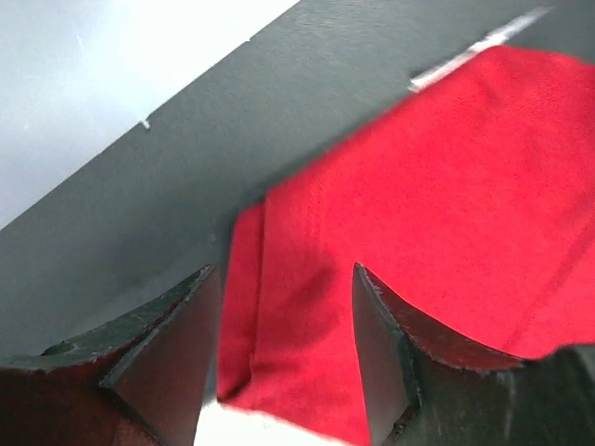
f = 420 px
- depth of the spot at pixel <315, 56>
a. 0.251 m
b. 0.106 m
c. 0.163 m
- c
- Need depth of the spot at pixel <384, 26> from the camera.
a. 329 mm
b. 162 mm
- b
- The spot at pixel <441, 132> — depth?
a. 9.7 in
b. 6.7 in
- b
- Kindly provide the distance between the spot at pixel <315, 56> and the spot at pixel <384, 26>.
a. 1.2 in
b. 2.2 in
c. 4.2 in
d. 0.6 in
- a
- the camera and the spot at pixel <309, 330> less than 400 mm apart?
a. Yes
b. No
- a
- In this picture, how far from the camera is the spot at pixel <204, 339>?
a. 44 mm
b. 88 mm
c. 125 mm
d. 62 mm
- c
